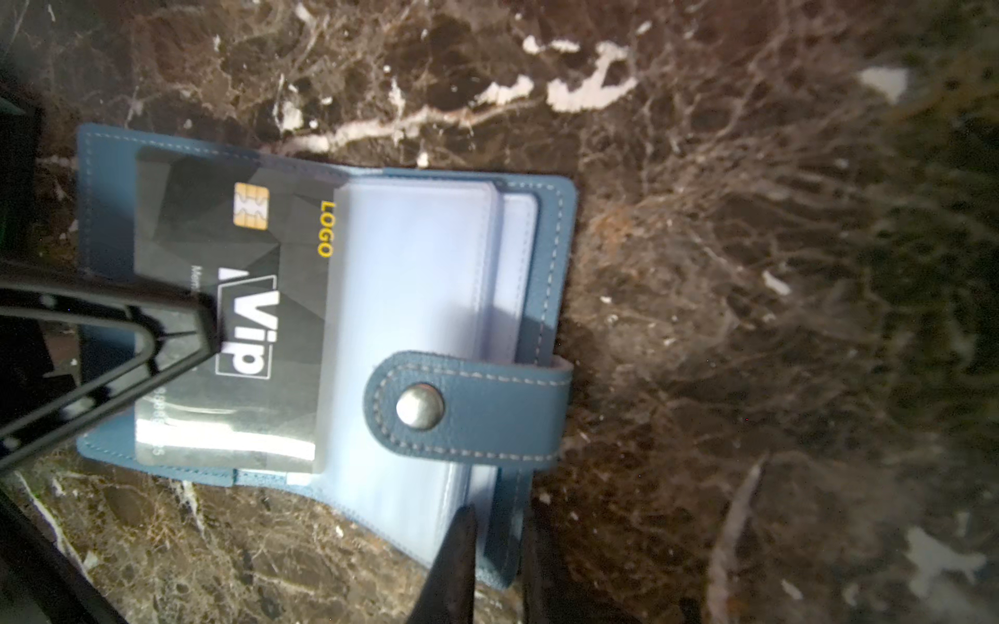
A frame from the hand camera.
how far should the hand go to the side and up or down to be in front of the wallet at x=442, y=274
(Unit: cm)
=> Move 1.2 cm left and 5.8 cm up to align with the wallet at x=442, y=274.
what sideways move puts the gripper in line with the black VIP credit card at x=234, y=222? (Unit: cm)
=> I'd say 7.4 cm left.
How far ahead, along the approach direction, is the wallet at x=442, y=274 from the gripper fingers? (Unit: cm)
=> I'd say 2.4 cm.
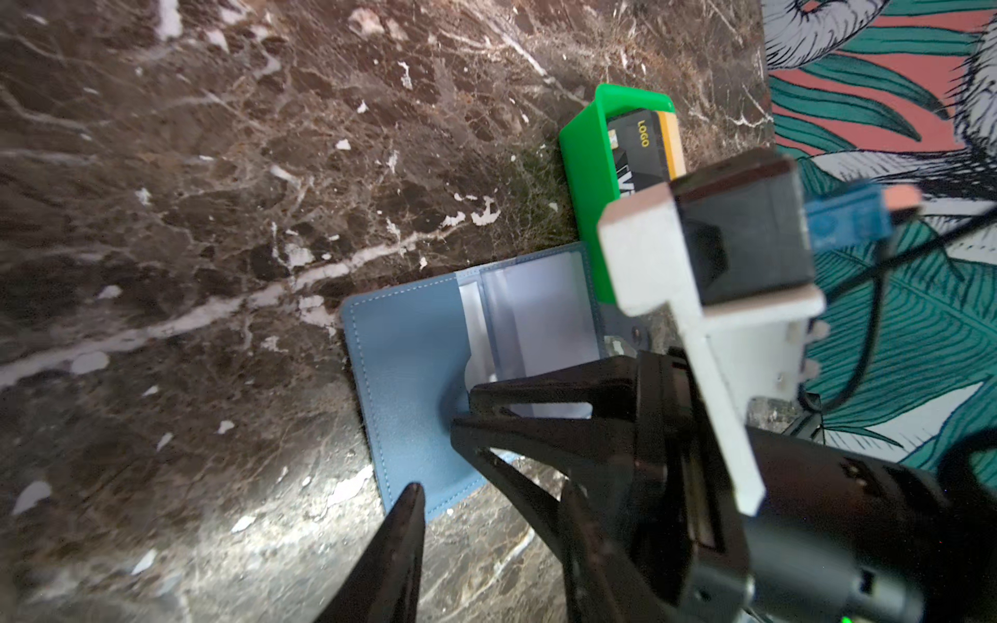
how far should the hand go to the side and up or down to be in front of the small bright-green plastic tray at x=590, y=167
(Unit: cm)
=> Move 6.7 cm right and 6.0 cm up to align with the small bright-green plastic tray at x=590, y=167.
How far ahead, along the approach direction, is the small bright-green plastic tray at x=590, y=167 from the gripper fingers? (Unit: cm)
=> I'd say 16.8 cm.
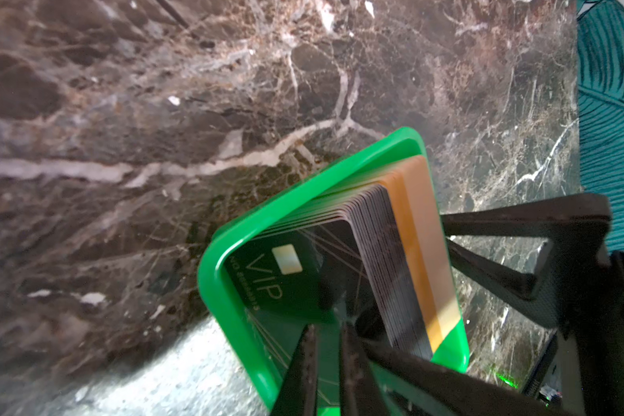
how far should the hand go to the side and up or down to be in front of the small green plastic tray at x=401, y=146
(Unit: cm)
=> Move 3.1 cm right and 5.3 cm up to align with the small green plastic tray at x=401, y=146.
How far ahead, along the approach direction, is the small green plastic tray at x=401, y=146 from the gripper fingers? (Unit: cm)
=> I'd say 4.0 cm.
